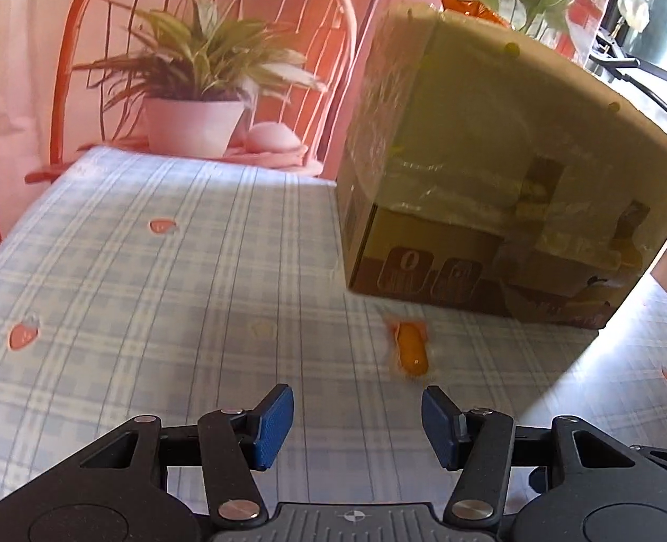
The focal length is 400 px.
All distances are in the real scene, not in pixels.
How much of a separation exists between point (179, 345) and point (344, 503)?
141mm

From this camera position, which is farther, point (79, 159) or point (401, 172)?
point (79, 159)

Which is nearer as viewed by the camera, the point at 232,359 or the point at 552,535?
the point at 552,535

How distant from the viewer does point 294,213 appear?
40.1 centimetres

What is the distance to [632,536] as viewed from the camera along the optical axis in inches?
1.55

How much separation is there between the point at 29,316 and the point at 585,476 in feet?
1.03

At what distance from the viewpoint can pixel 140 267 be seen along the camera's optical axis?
11.33 inches

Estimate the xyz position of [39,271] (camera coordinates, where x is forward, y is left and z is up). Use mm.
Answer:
(256, 237, 4)

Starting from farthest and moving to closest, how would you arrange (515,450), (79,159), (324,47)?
(324,47) → (79,159) → (515,450)

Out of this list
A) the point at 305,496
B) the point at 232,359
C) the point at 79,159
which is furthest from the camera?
the point at 79,159

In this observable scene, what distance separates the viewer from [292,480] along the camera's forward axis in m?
0.19

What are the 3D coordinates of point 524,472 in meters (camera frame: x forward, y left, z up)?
(0.209, -0.122, -0.128)

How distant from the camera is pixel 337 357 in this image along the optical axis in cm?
26.5

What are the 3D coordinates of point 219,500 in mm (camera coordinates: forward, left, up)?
(60, 21, -40)

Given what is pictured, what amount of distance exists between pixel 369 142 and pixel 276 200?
15.2 cm

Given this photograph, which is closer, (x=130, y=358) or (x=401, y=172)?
(x=130, y=358)

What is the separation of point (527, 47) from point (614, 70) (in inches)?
52.09

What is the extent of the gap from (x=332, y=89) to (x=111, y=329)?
0.46 metres

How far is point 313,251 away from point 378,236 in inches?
3.45

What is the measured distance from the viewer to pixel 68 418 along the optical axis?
0.18 metres

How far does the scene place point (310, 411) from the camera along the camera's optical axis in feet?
0.74

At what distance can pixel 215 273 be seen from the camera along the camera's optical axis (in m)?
0.30

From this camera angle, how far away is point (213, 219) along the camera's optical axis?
0.36 m
